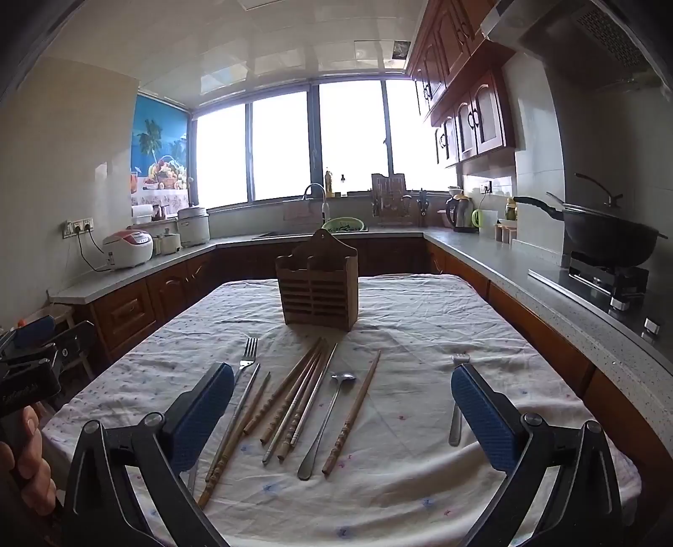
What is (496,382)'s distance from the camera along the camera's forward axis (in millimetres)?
295

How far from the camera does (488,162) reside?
1.282 m

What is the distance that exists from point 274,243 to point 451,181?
1649 mm

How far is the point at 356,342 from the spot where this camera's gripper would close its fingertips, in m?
0.320

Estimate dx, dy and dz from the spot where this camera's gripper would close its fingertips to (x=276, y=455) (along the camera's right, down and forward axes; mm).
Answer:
(-69, 135, 91)

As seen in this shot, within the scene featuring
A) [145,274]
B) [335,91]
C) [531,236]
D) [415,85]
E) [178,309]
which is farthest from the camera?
[335,91]

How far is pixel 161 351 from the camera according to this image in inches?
16.21

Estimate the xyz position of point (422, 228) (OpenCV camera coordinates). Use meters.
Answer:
(0.575, -0.432, 1.768)

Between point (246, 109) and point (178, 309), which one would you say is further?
point (246, 109)

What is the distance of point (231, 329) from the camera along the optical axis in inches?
19.97

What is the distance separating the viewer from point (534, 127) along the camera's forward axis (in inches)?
25.29

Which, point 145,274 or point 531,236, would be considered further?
point 145,274

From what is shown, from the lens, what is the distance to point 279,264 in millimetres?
503

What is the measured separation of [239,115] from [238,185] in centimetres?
77.9

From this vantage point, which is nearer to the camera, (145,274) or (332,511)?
(332,511)

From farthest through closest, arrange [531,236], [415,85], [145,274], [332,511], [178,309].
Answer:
[415,85], [178,309], [145,274], [531,236], [332,511]

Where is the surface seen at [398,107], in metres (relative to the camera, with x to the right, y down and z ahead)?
(0.523, -1.690, 1.946)

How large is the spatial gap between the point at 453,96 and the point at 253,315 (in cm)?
162.9

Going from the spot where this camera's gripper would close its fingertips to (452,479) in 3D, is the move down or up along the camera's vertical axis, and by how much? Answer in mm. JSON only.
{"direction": "down", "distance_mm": 135}

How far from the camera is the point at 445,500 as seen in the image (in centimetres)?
15.4

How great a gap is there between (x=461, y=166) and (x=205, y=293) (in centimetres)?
235.6

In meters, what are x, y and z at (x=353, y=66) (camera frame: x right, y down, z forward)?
(0.103, -1.989, 1.678)

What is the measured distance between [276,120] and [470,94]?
71.51 inches

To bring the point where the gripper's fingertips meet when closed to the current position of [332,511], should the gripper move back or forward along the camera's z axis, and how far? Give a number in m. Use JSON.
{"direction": "forward", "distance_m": 0.029}

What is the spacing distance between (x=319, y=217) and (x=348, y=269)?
1.749 metres

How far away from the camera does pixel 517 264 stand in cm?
70.7

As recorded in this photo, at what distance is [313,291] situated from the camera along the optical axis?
1.606 feet
